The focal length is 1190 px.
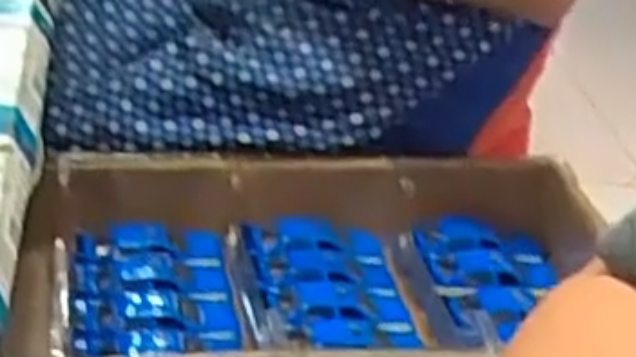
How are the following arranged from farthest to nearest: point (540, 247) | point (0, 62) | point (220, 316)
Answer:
point (540, 247)
point (220, 316)
point (0, 62)

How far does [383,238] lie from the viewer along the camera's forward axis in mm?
1131

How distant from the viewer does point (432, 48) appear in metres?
1.144

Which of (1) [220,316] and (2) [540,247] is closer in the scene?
(1) [220,316]

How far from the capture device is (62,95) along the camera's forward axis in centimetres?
123.9

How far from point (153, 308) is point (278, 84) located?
10.75 inches

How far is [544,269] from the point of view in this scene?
108.8cm

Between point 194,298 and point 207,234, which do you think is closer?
point 194,298

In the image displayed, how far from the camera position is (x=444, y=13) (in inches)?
44.68

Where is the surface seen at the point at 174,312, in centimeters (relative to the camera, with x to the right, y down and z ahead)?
(-12.0, 11.2, 99.4)

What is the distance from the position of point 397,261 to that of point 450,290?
6.6cm

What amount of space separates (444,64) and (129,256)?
352 millimetres

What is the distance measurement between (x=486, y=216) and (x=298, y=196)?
0.178 metres

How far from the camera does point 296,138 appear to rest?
3.764 ft

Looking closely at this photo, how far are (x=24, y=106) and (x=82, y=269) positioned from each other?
0.441 meters

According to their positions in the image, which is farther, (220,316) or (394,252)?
(394,252)

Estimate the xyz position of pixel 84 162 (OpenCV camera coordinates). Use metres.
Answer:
(-0.227, -0.016, 1.142)

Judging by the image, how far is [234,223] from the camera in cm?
112.8

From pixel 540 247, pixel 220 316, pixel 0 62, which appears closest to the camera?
pixel 0 62

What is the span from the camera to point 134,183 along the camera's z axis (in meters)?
1.136

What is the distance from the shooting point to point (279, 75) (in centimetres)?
115.7

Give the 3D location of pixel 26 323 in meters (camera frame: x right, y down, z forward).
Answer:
(-0.268, 0.134, 1.087)

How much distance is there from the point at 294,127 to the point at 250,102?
0.051m
